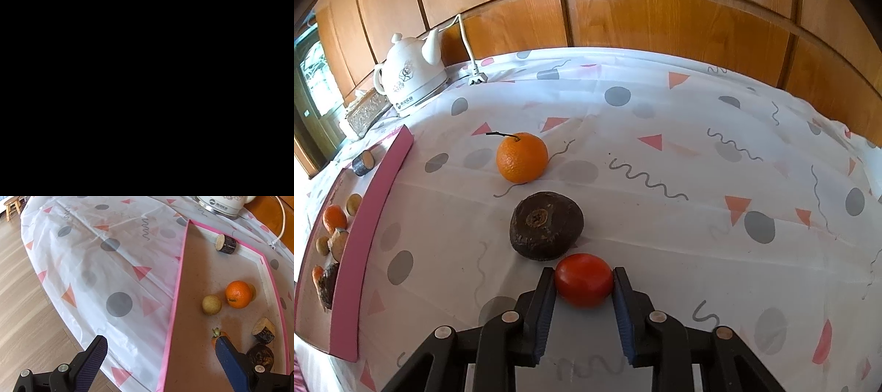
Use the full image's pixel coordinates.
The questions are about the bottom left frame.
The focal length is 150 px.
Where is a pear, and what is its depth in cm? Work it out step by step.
Pixel: (211, 305)
Endpoints: (211, 294), (211, 315)
Size in the image = 315 − 294 = 21 px
Actual size ≈ 2.5 cm
Distance from the camera = focal length × actual size / size in the image = 150 × 2.5 / 21 = 17.9 cm
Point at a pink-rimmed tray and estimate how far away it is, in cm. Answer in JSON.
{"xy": [174, 305], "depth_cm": 14.9}
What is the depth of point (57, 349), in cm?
53.9
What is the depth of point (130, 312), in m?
0.166
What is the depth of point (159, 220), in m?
0.277
